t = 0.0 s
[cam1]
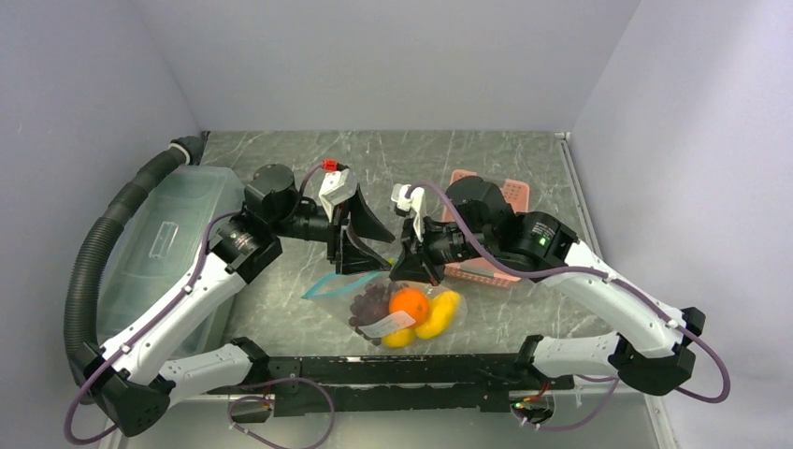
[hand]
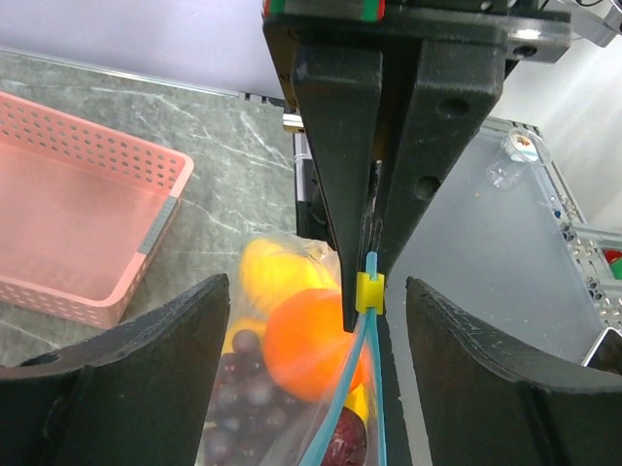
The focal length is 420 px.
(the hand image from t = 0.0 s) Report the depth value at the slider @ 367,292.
Looking through the camera, the slider @ 367,292 is about 6.1 inches away.
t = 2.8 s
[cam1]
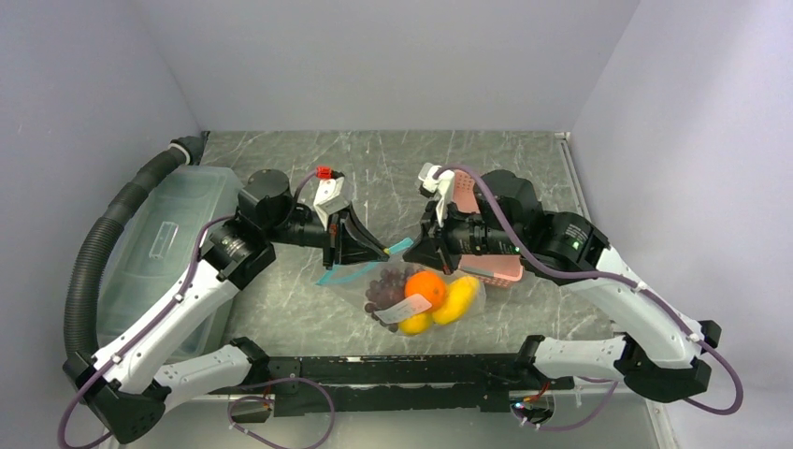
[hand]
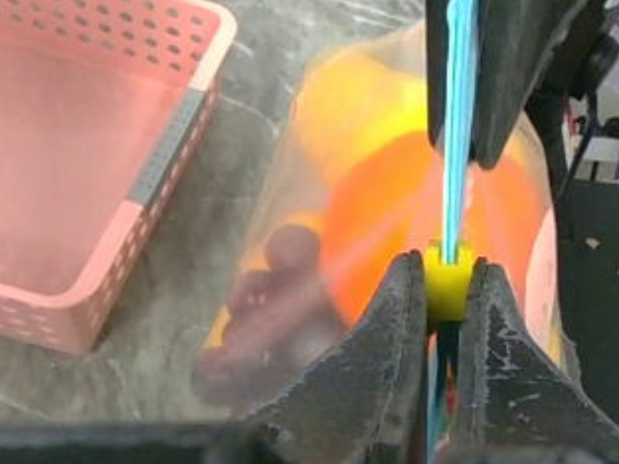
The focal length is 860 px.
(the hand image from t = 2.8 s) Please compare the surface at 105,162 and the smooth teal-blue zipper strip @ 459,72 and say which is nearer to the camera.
Comparing the surface at 105,162 and the smooth teal-blue zipper strip @ 459,72, the smaller distance from the camera belongs to the smooth teal-blue zipper strip @ 459,72.
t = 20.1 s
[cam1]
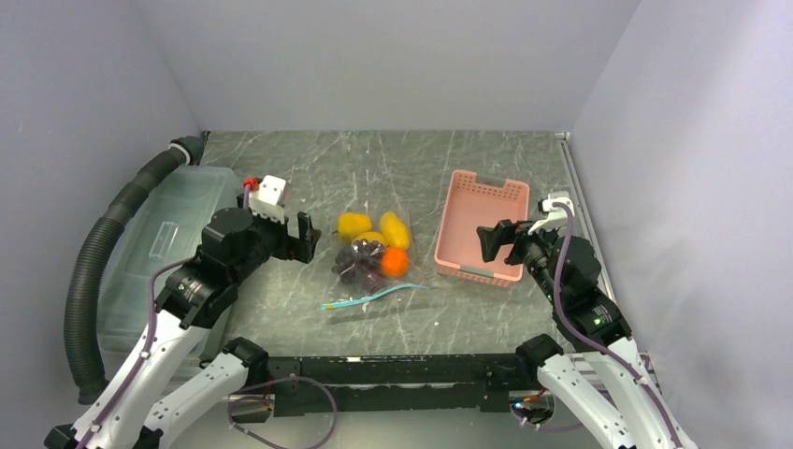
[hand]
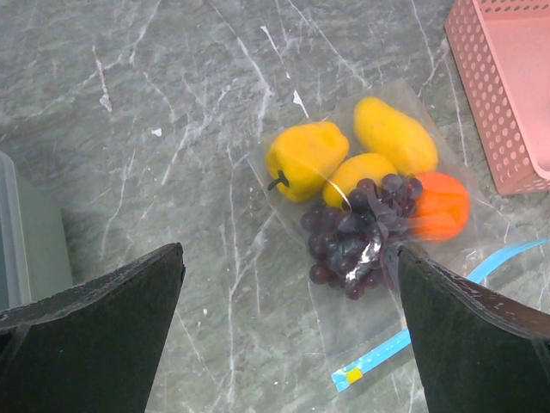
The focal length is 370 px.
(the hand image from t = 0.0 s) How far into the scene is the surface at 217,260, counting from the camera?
Measured from the camera, the surface at 217,260 is 21.1 inches away.
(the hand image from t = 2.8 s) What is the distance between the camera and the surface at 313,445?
The estimated depth of the surface at 313,445 from the camera is 3.0 inches.
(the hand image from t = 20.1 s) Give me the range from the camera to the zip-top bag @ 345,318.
Relative to the camera, the zip-top bag @ 345,318 sits at a depth of 15.4 inches.
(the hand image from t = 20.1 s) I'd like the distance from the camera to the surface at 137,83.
Measured from the camera, the surface at 137,83 is 19.1 inches away.
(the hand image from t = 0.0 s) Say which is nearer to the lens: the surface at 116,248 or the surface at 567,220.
Of the surface at 567,220 and the surface at 116,248, the one nearer the lens is the surface at 116,248.
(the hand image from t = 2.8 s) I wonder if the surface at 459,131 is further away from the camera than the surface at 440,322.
Yes.
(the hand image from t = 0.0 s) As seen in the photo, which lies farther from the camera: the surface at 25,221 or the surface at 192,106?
Seen from the camera, of the surface at 25,221 and the surface at 192,106 the further one is the surface at 192,106.
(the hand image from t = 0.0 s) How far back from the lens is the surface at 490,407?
The camera's distance to the surface at 490,407 comes out to 2.7 inches.
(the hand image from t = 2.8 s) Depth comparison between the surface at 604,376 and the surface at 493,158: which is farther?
Ranking the surface at 604,376 and the surface at 493,158 by depth, the farther comes out as the surface at 604,376.
